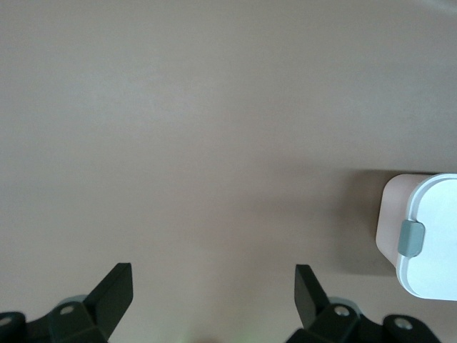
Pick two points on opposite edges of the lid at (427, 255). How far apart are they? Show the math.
Physical span ~ 21.8 cm
Edges: (427, 179), (427, 298)
Span in the image = 298 - 179 = 119 px
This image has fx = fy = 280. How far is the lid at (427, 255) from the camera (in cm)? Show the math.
Distance = focal length * physical span / span in the image = 280 * 21.8 / 119 = 51.3 cm
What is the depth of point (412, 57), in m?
0.583
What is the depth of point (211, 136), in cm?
60.8
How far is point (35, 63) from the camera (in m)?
0.582
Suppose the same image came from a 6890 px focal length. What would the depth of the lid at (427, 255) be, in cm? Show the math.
Distance = focal length * physical span / span in the image = 6890 * 21.8 / 119 = 1262.2 cm
